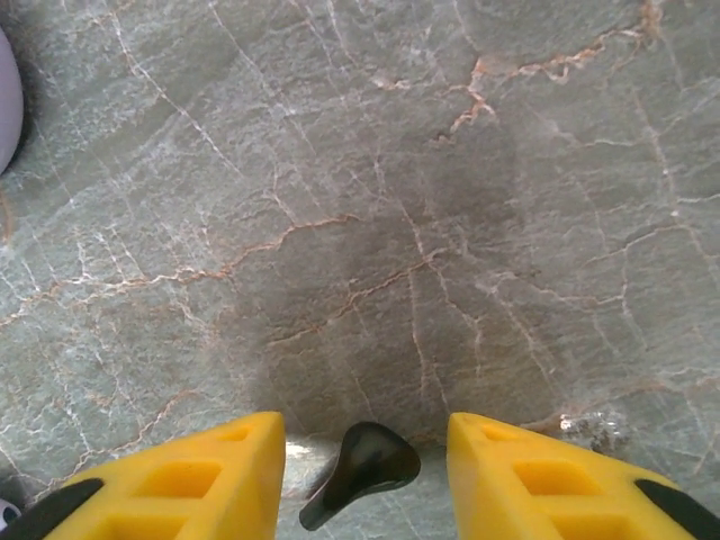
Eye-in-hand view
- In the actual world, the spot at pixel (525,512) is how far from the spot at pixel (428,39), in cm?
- 7.8 cm
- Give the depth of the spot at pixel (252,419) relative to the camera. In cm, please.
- 8.5 cm
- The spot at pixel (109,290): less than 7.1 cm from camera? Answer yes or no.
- no
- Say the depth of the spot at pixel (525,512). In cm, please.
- 5.6 cm
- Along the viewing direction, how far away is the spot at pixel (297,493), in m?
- 0.101 m
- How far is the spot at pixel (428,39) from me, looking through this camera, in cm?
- 8.1 cm
